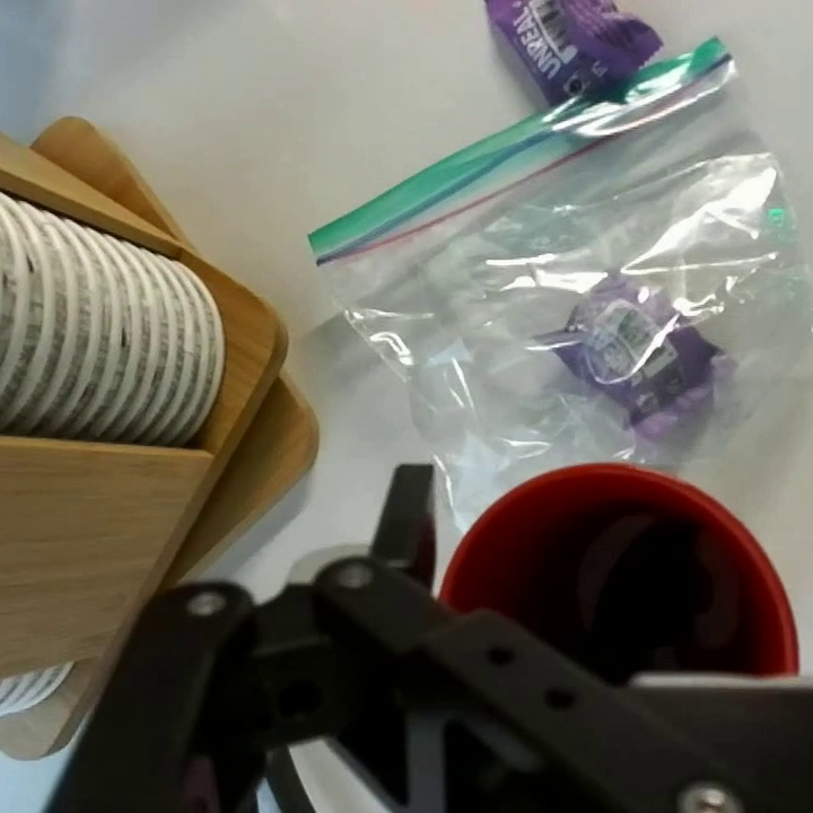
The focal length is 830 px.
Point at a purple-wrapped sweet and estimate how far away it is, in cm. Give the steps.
Pixel: (630, 346)
Edge pixels: (584, 299), (698, 411)
Span in pixels = √((698 - 584)² + (411 - 299)²) = 160 px
Real span ≈ 5.9 cm
Depth = focal length · real span / span in pixels = 830 · 5.9 / 160 = 30.6 cm
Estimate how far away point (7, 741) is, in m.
0.35
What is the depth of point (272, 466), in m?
0.35
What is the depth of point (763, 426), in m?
0.30
